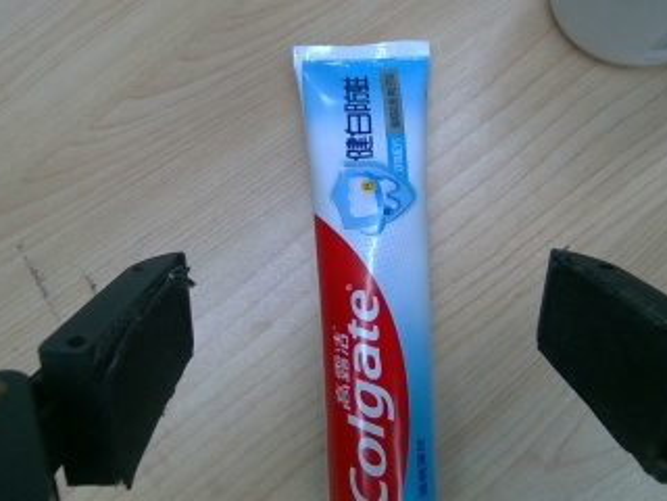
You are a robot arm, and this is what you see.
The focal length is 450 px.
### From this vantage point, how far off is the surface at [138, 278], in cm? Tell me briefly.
The distance from the camera to the surface at [138, 278] is 8.3cm.

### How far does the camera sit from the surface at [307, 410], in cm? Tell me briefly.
From the viewpoint of this photo, the surface at [307, 410] is 18.4cm away.

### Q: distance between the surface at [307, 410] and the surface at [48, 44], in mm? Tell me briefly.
A straight line from the surface at [307, 410] to the surface at [48, 44] would be 213mm long.

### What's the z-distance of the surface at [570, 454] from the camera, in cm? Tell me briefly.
The camera sees the surface at [570, 454] at a depth of 17.4cm.

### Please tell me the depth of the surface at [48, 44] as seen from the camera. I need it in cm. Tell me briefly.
The surface at [48, 44] lies at roughly 21.6cm from the camera.

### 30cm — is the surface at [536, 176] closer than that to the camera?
Yes

